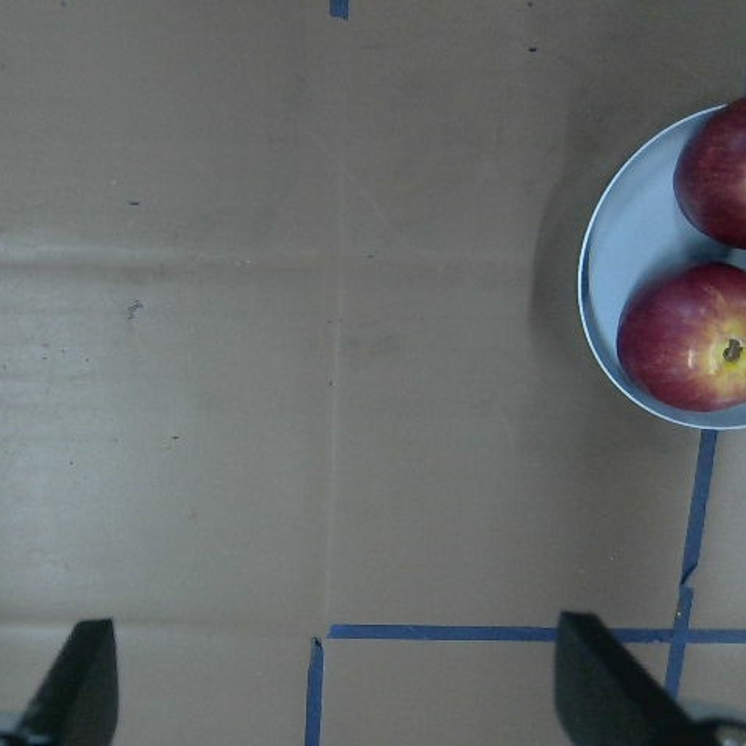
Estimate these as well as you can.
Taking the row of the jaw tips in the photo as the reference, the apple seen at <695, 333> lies above it.
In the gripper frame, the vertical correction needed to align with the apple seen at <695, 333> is 59 millimeters up.
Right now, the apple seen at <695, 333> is 292 millimeters from the gripper tips.
